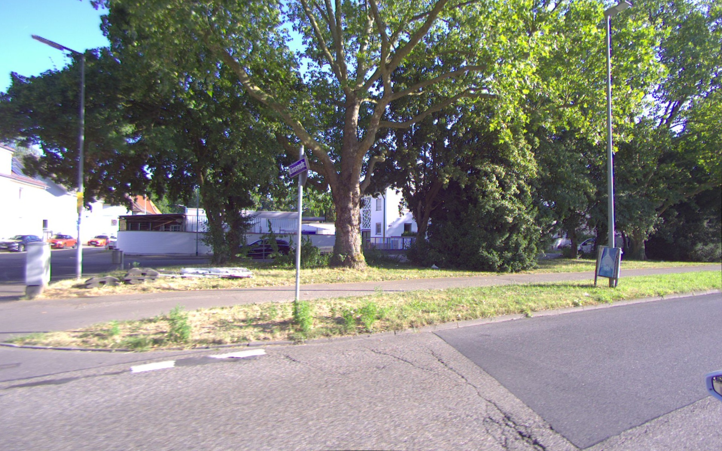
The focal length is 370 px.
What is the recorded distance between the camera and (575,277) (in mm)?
13874

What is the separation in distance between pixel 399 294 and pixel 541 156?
65.6ft

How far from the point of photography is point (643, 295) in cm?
1048

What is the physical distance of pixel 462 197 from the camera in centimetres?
1991

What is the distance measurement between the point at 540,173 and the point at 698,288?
9.16m

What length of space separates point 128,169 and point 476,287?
1519 centimetres

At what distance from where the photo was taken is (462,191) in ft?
64.0

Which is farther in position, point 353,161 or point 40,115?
point 353,161

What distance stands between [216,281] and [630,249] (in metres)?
30.9

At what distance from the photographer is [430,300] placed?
7.94m

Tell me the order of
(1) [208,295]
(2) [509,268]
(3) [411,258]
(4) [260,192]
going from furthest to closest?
(3) [411,258], (4) [260,192], (2) [509,268], (1) [208,295]

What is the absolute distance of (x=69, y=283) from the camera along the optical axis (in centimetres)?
993

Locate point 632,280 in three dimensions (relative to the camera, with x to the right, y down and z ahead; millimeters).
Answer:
(8932, 1678, 12318)

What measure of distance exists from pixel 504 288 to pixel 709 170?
2986cm

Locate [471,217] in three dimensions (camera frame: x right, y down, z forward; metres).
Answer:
(5.19, -0.52, 17.79)

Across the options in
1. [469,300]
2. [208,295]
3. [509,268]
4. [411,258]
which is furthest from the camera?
[411,258]

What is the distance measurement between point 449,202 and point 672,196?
19.2 meters

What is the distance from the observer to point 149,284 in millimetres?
10195

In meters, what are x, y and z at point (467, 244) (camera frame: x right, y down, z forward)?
(4.98, 0.73, 17.68)

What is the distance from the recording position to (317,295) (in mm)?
9101

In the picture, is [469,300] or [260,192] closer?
[469,300]

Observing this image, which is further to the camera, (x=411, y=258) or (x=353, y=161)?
(x=411, y=258)

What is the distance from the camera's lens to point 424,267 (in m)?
16.5
